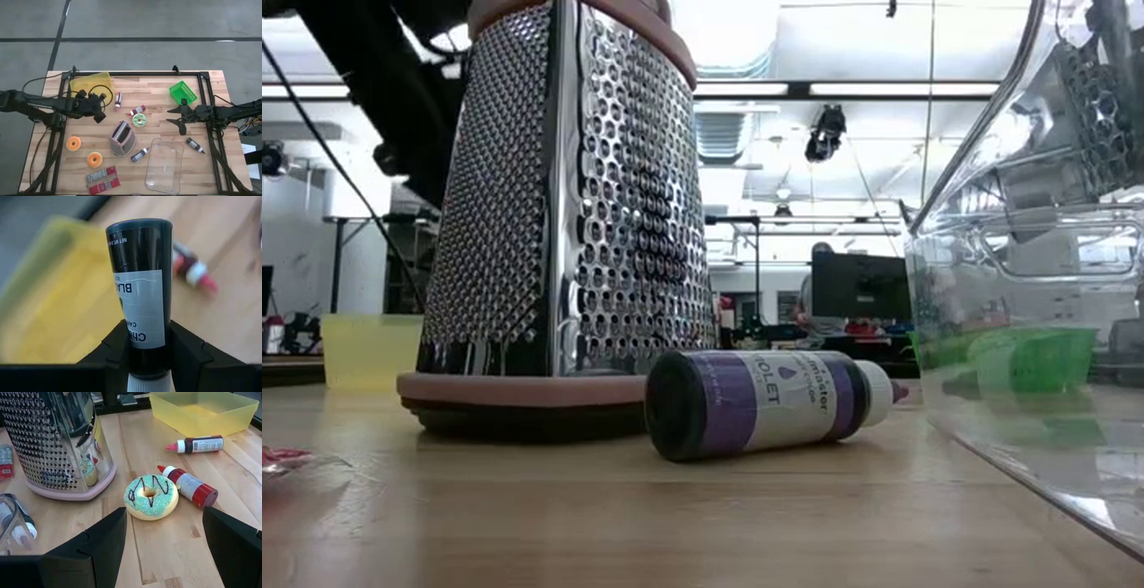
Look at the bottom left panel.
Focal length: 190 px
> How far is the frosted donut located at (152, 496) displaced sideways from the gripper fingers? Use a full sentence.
The lateral shift required before the jaws line up with the frosted donut located at (152, 496) is 1.0 centimeters left.
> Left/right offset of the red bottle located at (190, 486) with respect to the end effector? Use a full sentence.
Lining my fingers up with the red bottle located at (190, 486) takes a sideways move of 4.9 centimeters right.
